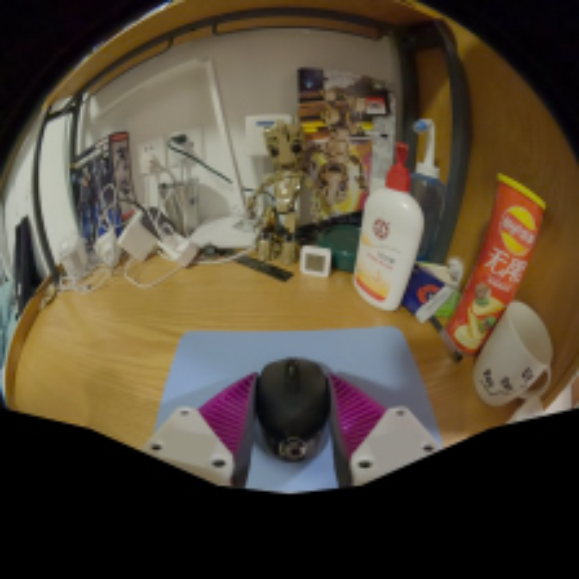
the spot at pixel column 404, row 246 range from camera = 21.7 cm
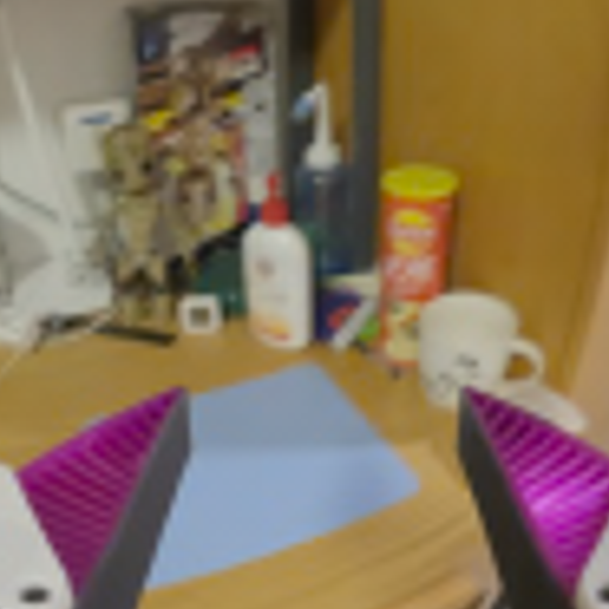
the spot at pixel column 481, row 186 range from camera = 55.1 cm
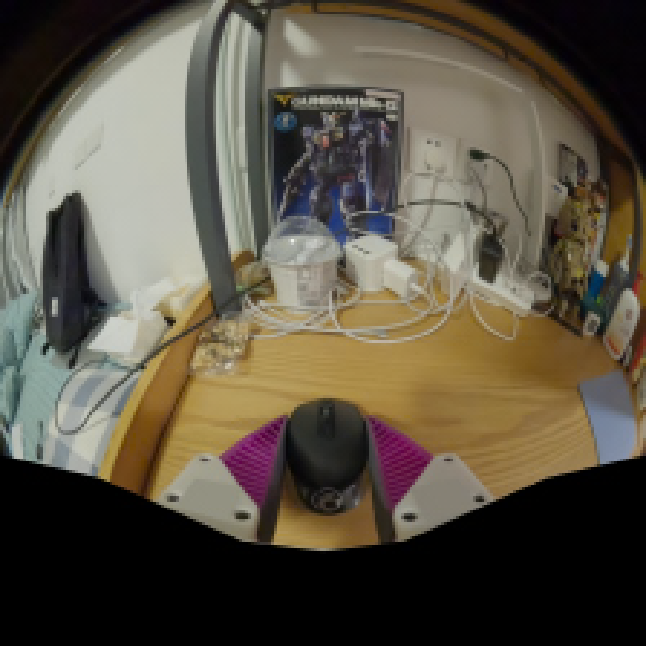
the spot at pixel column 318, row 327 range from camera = 30.3 cm
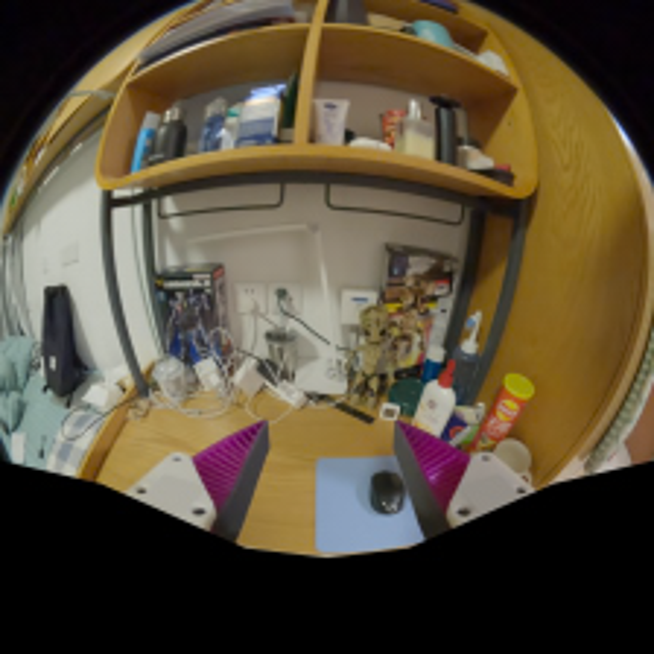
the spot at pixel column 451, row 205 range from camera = 56.4 cm
